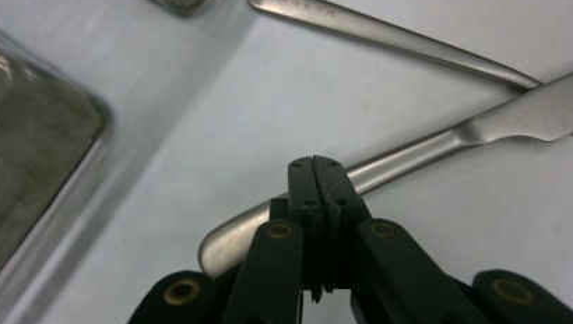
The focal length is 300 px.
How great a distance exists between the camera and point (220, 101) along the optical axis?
0.126 metres

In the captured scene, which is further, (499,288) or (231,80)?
(231,80)

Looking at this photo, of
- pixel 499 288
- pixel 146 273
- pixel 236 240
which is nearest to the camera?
pixel 499 288

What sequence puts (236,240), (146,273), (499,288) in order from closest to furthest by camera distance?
(499,288)
(236,240)
(146,273)

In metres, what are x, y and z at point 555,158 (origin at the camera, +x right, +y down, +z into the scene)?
(0.106, -0.001, 0.118)

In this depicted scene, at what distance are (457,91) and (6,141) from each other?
0.156 metres

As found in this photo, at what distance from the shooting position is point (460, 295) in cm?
5.0

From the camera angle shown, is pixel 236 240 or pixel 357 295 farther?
pixel 236 240

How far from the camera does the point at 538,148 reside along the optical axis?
11.9 centimetres

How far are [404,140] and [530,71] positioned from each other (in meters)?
0.059

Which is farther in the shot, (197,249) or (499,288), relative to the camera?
(197,249)

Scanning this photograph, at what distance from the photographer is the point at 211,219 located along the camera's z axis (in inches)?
4.76

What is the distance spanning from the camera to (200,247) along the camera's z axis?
11.1 centimetres

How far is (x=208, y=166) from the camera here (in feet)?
0.404

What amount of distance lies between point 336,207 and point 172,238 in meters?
0.077

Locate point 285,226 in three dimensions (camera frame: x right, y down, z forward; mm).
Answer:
(0, 15, 68)

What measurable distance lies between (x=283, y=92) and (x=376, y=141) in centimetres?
4.3

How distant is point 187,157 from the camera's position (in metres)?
0.124

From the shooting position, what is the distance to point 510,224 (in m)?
0.117

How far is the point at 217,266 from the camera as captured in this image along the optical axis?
9.9cm

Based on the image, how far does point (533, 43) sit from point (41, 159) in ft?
0.627

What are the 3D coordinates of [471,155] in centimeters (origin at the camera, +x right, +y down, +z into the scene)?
(7.4, -0.3, 12.0)
